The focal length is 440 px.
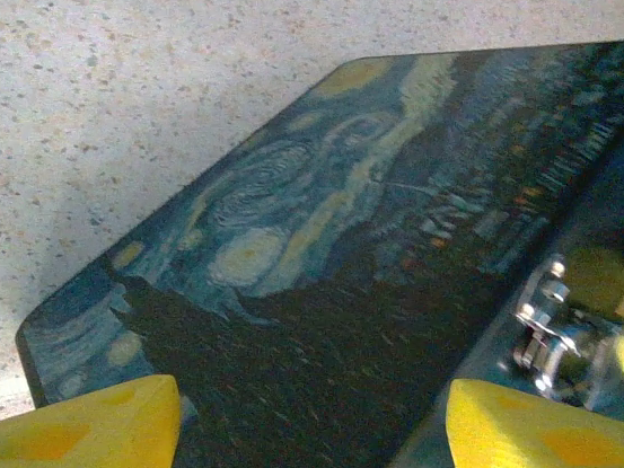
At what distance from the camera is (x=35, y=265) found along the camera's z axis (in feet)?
0.65

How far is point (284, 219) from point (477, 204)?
0.242 feet

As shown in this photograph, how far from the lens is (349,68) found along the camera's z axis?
27.5 centimetres

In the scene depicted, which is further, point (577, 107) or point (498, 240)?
point (577, 107)

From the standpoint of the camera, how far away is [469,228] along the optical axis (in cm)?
13.8

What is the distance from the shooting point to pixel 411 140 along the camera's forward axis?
18.6cm

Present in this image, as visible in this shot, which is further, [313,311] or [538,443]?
[313,311]

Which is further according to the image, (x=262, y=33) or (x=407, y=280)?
(x=262, y=33)

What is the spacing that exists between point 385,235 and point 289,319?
43mm

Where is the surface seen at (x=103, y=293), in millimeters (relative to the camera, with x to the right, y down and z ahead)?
(-91, 26, 190)

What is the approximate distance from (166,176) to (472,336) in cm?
17.4

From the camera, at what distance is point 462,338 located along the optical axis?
113mm

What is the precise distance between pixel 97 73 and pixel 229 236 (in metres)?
0.10

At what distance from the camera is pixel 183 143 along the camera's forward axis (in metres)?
0.23

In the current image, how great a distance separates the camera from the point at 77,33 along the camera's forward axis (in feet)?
0.62

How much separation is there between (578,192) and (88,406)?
140 millimetres

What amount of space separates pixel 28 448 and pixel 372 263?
4.03 inches

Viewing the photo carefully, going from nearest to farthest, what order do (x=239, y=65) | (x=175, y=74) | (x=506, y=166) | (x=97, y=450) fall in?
(x=97, y=450) < (x=506, y=166) < (x=175, y=74) < (x=239, y=65)

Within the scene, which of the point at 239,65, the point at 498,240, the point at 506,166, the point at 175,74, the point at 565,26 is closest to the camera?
the point at 498,240

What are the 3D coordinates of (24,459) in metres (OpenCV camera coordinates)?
(-0.041, 0.032, 0.061)

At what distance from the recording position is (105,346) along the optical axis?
16.3 centimetres

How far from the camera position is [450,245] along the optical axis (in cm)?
13.6

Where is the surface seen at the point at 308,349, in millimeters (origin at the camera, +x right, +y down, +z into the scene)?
(-1, 34, 128)
